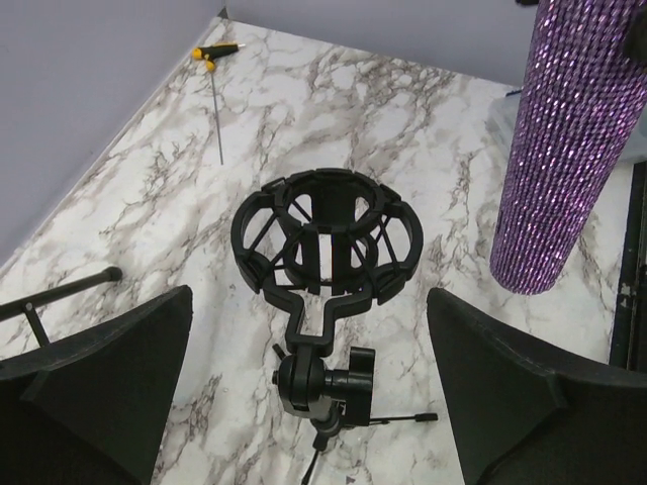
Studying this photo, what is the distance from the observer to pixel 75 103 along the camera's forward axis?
546 millimetres

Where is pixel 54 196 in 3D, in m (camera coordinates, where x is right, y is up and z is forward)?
(-0.386, 0.072, 0.555)

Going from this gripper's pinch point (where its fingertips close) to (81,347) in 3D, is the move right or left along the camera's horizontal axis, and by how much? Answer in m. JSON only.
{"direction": "left", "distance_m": 0.049}

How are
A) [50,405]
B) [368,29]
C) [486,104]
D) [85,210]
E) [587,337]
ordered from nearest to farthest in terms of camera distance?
[50,405] < [587,337] < [85,210] < [486,104] < [368,29]

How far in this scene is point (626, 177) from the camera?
52.0cm

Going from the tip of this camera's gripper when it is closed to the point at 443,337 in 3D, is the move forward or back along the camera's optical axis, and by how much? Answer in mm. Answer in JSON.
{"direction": "back", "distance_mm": 19}

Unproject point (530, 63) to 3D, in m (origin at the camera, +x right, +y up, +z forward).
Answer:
(0.070, 0.064, 0.135)

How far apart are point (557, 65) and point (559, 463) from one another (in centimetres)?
11.5

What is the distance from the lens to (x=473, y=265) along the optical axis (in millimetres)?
475

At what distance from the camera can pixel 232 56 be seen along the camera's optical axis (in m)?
0.681

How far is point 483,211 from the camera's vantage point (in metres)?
0.509

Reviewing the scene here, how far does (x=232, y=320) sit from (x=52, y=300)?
178mm

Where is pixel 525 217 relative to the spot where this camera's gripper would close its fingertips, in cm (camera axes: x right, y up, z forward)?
(9.5, 3.2, 2.7)

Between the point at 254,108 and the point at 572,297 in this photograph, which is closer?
the point at 572,297

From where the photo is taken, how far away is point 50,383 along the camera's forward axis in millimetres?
73

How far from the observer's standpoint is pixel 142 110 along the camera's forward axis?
24.89 inches

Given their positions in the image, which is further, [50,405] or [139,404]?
[139,404]

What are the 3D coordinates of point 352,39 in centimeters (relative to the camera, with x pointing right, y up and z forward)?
(4.4, 36.1, 68.4)

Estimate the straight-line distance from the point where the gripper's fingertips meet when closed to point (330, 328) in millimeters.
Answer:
21

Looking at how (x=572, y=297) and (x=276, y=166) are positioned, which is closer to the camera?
(x=572, y=297)

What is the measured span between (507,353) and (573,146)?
9.4cm

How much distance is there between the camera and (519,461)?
80mm

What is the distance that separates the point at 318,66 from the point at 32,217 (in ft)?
1.587

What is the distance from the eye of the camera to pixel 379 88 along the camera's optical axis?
2.043 ft

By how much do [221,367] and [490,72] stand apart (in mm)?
593

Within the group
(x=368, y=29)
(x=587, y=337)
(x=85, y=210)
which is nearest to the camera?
(x=587, y=337)

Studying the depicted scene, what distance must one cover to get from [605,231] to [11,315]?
2.067 feet
